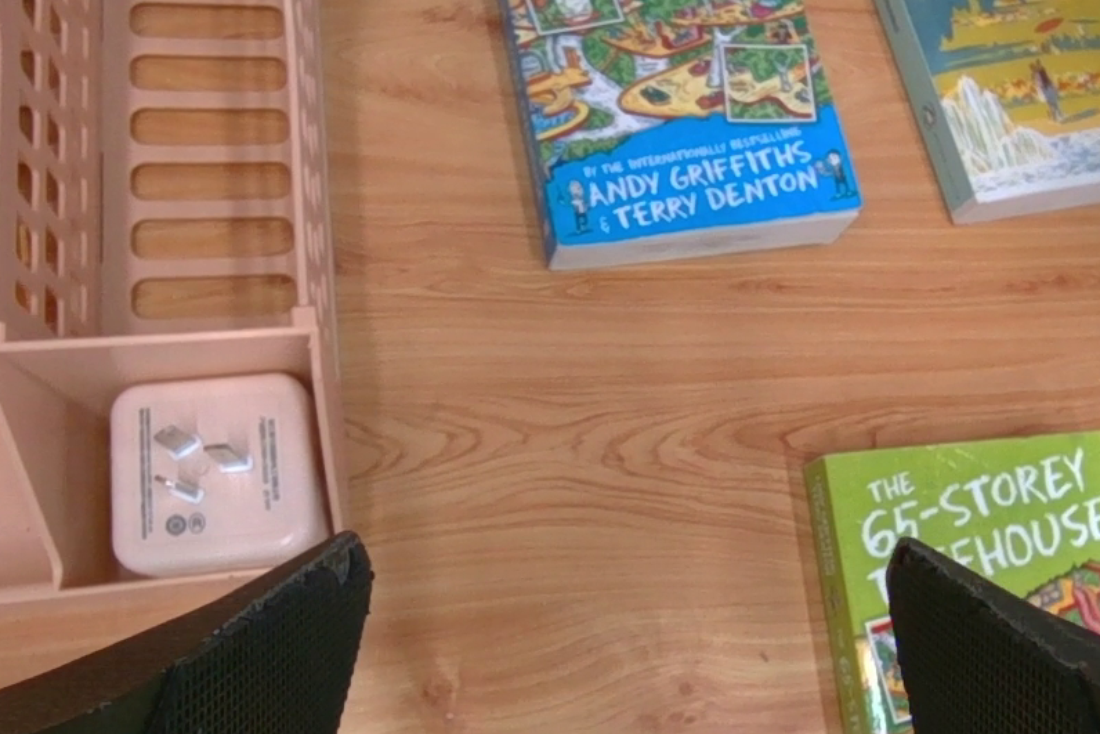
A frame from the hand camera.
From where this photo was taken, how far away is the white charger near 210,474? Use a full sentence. Seen from the camera, the white charger near 210,474 lies at a depth of 26.3 cm.
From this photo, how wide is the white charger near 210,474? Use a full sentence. The width across the white charger near 210,474 works out to 5.8 cm.
